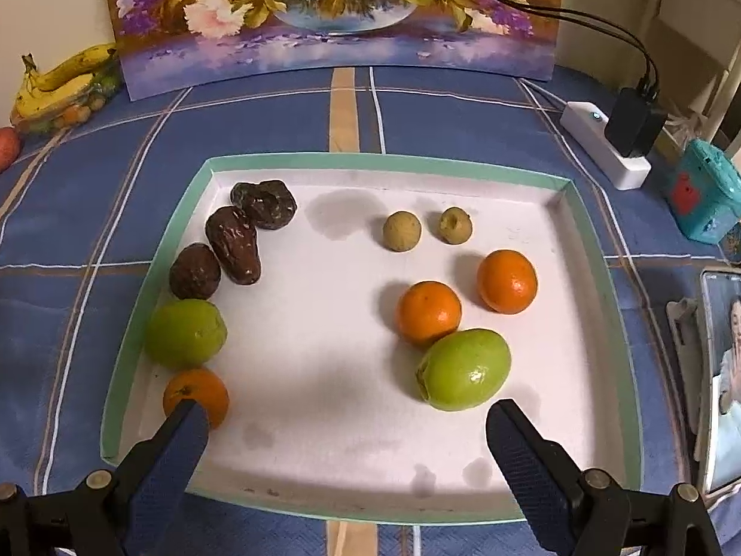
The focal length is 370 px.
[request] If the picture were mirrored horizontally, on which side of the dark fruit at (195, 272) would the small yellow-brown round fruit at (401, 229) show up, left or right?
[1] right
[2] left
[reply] [2] left
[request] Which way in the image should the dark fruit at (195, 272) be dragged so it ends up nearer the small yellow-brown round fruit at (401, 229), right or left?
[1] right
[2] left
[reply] [1] right
